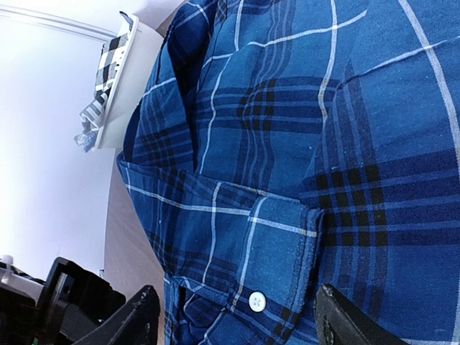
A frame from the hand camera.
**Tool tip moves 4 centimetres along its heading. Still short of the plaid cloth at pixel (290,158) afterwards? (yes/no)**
Yes.

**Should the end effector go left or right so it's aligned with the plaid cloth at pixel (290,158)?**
Right.

